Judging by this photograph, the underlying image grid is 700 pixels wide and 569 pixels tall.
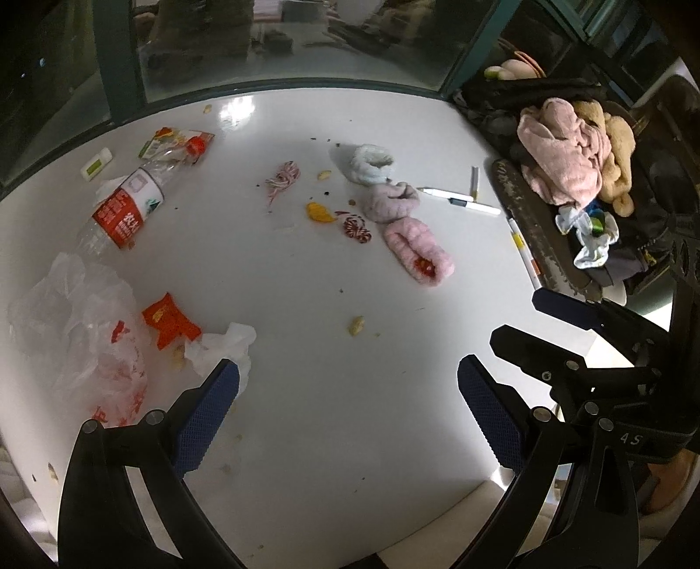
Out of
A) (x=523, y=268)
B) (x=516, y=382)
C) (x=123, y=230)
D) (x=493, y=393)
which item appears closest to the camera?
(x=493, y=393)

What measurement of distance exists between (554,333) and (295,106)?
0.678 m

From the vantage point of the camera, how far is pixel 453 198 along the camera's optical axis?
0.439 metres

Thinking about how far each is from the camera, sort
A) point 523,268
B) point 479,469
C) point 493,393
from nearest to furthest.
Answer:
point 493,393 < point 479,469 < point 523,268

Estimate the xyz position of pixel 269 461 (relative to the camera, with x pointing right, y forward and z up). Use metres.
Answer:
(-0.082, 0.229, -0.185)

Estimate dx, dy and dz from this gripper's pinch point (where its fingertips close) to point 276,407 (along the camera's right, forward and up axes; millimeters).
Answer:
(-75, 124, -94)

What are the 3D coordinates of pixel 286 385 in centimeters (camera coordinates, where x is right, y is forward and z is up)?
(-6.6, 26.7, -10.8)

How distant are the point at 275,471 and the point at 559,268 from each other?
0.582m

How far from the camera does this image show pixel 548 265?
0.420m

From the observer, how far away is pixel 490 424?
76mm

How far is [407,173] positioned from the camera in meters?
0.442

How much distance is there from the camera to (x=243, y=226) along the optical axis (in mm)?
323

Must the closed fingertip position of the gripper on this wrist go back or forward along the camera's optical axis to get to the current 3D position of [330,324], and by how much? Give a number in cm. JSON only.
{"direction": "forward", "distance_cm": 17.5}

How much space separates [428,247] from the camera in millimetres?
342

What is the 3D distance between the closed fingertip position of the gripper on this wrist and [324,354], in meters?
0.167

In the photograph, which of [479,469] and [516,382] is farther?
[516,382]

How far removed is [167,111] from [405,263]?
1.809 feet

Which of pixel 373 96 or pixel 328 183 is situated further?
pixel 373 96

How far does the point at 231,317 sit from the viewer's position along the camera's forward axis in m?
0.278

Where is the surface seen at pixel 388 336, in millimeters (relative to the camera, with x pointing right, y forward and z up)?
(48, 317, -63)

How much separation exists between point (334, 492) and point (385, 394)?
0.131 metres

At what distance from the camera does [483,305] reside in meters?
0.375

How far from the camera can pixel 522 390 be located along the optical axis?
1.106ft

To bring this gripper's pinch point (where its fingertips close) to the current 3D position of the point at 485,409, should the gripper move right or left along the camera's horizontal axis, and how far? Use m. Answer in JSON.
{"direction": "right", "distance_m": 0.050}

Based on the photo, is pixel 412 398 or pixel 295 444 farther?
pixel 412 398

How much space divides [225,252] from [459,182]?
442 millimetres

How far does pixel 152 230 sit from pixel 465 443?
0.503 m
